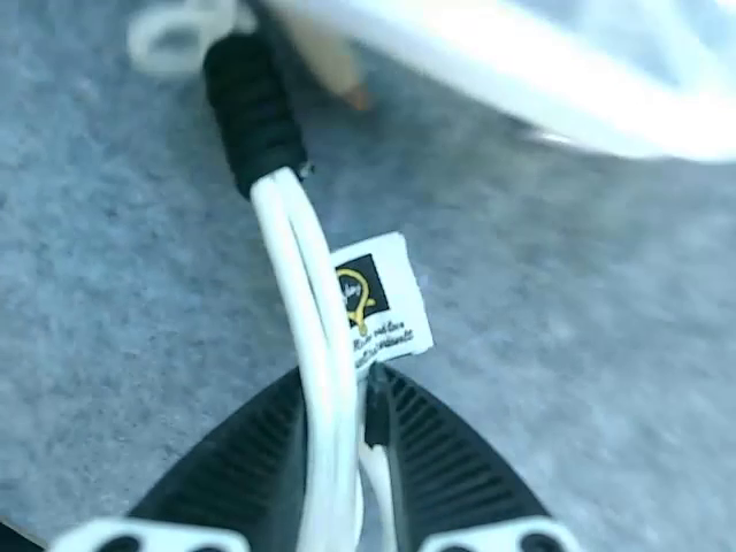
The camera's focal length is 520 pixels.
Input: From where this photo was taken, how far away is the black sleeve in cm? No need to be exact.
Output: 11 centimeters.
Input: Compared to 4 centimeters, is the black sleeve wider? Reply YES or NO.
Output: NO.
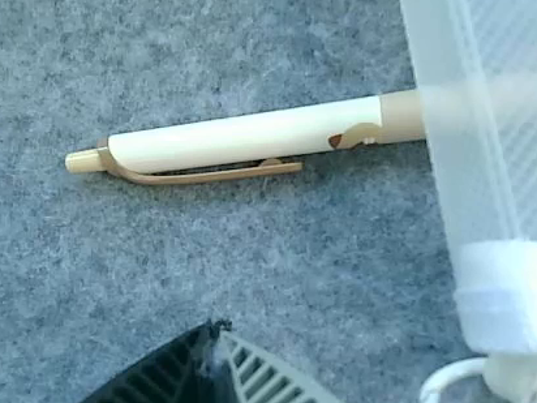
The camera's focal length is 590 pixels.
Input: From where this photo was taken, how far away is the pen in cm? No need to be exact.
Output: 13 centimeters.
